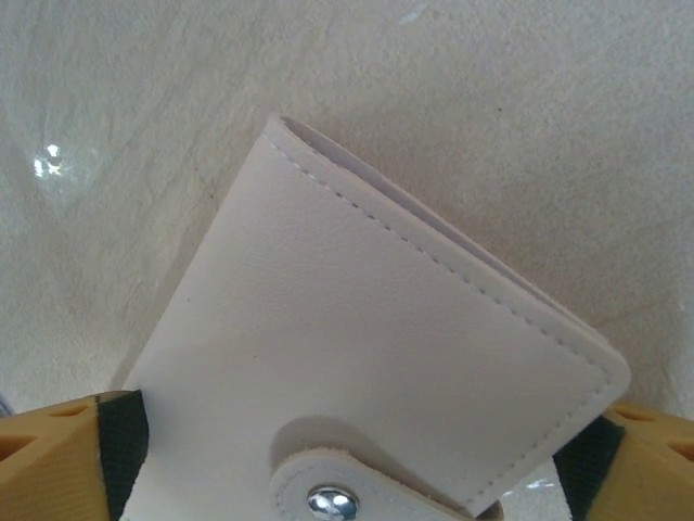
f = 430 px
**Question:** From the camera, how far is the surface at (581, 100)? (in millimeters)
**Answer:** 73 mm

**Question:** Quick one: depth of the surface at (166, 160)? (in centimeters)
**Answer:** 9.1 cm

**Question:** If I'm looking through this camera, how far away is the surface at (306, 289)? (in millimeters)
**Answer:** 75 mm

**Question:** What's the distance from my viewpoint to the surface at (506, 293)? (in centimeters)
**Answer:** 6.8 cm

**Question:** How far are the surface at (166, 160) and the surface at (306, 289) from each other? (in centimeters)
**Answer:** 4.4 cm

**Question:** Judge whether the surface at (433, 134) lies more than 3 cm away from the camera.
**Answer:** yes

